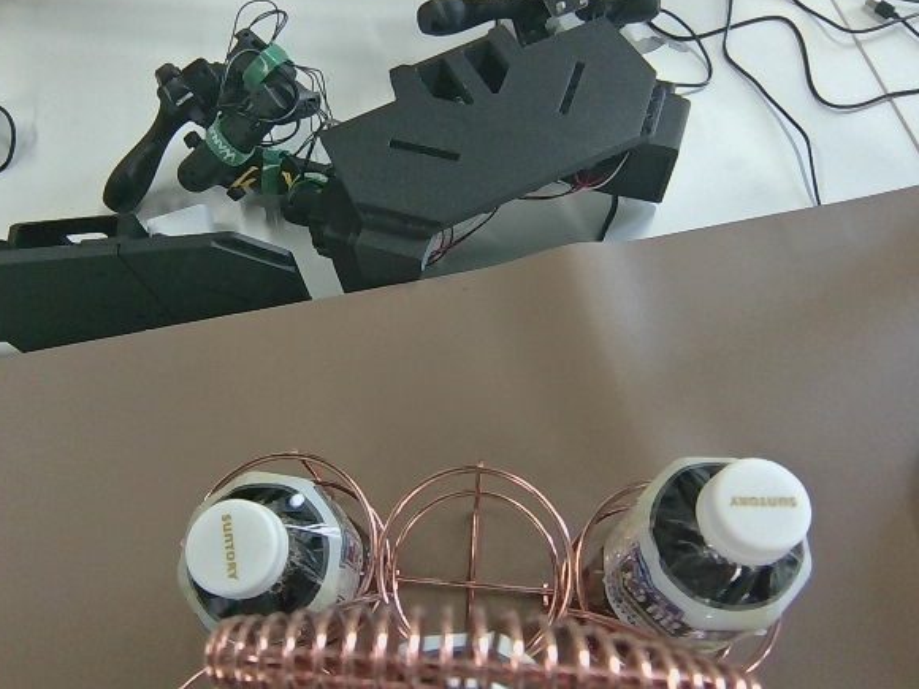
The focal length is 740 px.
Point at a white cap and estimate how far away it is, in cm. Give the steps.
Location: (755, 513)
Endpoints: (713, 547), (794, 476)
Span in pixels = sqrt((794 - 713)^2 + (547 - 476)^2) = 108 px
Actual span: about 3.4 cm
Distance from the camera = focal length * actual span / span in pixels = 740 * 3.4 / 108 = 23.3 cm
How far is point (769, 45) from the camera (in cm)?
71.5
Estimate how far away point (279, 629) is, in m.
0.188
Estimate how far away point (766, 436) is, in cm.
45.3
